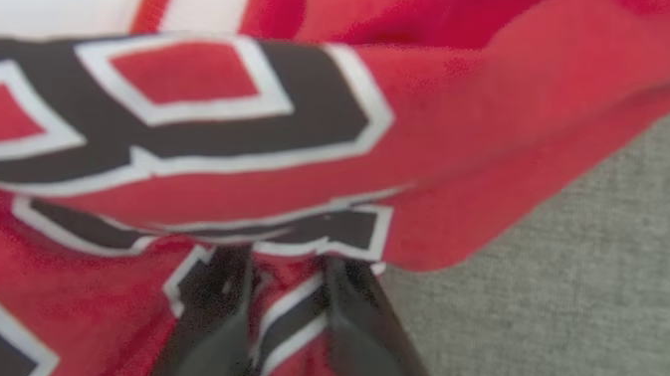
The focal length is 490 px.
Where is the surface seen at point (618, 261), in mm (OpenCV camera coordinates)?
(53, 14, 97)

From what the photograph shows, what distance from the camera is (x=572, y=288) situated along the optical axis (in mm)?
97

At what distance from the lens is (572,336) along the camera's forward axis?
9.6 centimetres

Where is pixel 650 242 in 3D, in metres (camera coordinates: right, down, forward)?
(0.059, 0.010, 0.098)

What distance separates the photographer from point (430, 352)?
0.312ft

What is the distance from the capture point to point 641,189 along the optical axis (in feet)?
0.323

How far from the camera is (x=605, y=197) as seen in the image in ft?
0.322

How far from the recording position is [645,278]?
0.097 metres

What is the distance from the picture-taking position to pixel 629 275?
0.097 meters

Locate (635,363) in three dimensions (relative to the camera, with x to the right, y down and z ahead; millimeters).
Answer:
(56, 33, 96)

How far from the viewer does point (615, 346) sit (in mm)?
96

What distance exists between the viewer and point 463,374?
95 millimetres
